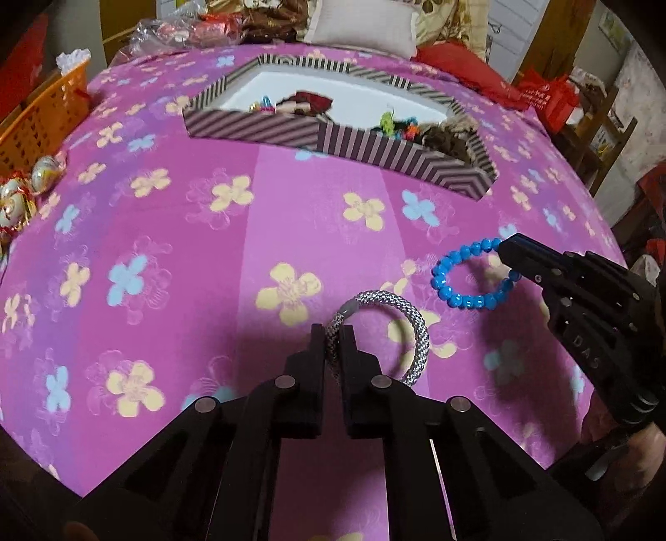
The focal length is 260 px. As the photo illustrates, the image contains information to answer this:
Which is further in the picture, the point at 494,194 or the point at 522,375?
the point at 494,194

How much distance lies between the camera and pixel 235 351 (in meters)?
0.135

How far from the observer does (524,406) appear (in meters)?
0.137

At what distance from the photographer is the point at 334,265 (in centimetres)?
17.2

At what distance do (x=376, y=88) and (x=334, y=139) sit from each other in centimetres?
22.5

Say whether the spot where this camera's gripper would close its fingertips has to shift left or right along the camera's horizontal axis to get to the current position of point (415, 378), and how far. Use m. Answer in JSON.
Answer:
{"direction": "right", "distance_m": 0.044}

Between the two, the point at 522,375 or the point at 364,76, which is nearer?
the point at 522,375

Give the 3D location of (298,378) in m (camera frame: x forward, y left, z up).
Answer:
(0.084, 0.011, -0.037)

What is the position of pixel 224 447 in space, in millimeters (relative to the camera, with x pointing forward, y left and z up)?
(61, 33, -54)

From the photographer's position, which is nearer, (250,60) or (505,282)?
(505,282)

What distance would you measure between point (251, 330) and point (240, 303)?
1.9 centimetres

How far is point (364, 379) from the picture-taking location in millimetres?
82

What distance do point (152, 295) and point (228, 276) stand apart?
0.183ft

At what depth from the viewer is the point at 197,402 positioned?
0.214 ft

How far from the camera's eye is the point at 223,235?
6.69 inches

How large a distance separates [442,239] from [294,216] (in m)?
0.122

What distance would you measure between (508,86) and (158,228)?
0.980 metres

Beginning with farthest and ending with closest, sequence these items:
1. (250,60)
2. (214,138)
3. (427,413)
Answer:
(250,60) → (214,138) → (427,413)

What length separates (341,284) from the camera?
166mm

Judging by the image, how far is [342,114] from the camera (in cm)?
27.3

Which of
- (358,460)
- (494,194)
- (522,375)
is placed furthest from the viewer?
(494,194)

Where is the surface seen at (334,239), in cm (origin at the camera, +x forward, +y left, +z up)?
(18.2, -0.3, 2.3)

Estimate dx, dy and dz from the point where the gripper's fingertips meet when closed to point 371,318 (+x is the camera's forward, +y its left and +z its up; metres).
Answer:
(0.027, -0.027, 0.006)

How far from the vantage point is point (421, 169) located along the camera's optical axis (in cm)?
22.0

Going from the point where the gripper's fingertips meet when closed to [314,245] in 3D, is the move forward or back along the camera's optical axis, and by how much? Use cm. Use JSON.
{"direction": "forward", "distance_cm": 4.6}

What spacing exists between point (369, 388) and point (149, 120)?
15.08 inches

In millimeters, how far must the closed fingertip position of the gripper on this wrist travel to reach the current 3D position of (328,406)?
40
